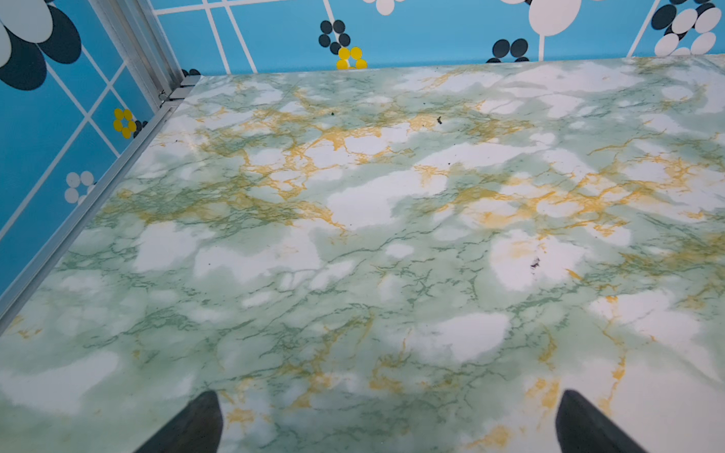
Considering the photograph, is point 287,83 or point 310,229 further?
point 287,83

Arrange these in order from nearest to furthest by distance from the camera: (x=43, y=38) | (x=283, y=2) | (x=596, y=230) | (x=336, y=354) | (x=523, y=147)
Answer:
(x=336, y=354) → (x=596, y=230) → (x=523, y=147) → (x=43, y=38) → (x=283, y=2)

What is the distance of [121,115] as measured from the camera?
16.01 inches

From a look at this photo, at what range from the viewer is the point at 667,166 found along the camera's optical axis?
0.25 m

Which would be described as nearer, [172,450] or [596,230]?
[172,450]

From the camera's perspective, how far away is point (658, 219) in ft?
0.73

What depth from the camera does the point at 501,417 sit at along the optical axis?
16.3 cm

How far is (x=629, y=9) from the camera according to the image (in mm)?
366

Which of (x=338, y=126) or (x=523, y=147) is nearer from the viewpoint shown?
(x=523, y=147)

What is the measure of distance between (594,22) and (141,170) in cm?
49.8

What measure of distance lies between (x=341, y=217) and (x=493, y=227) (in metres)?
0.11

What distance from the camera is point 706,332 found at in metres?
0.17

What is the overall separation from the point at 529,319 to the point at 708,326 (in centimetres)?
9.3

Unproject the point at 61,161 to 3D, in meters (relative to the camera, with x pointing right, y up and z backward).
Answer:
(-0.285, 0.058, -0.340)

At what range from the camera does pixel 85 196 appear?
365 millimetres

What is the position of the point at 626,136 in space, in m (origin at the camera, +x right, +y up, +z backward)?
(0.224, 0.071, -0.277)

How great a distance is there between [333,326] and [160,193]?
189mm

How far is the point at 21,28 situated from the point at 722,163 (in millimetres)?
584

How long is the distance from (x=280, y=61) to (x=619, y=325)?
0.43 meters

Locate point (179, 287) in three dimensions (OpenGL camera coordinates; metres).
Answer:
(-0.116, -0.036, -0.229)

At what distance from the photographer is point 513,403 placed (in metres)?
0.17

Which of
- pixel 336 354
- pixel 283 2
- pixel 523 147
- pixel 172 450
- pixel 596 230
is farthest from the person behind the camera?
pixel 283 2

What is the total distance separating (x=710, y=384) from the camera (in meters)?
0.16
